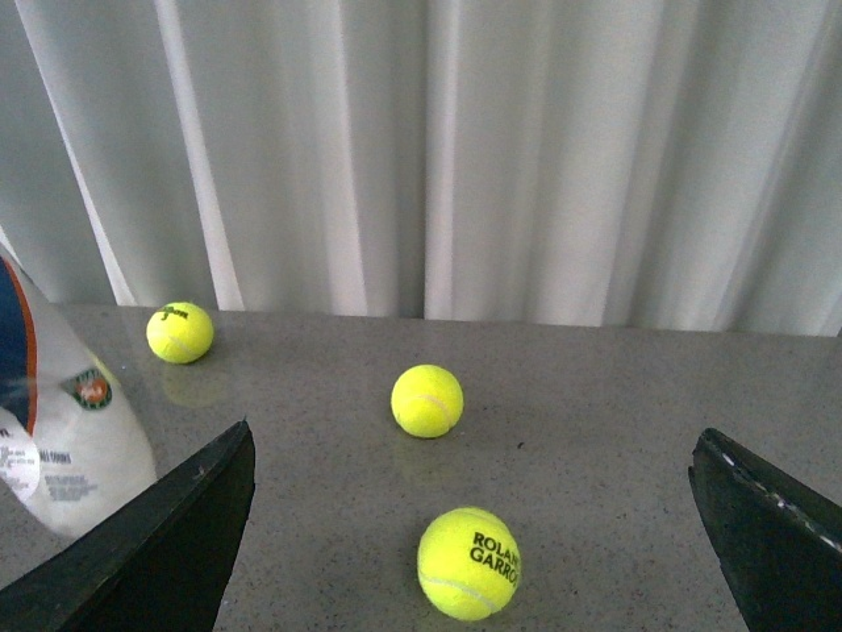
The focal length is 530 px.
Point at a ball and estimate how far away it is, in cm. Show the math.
Pixel: (470, 562)
Endpoints: (417, 564), (521, 564)
Span in the image = 521 - 417 = 104 px
Physical span ≈ 6.7 cm
Distance = focal length * physical span / span in the image = 530 * 6.7 / 104 = 34.1 cm
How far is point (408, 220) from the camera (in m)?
0.65
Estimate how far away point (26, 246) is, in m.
0.67
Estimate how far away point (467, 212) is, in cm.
61.1
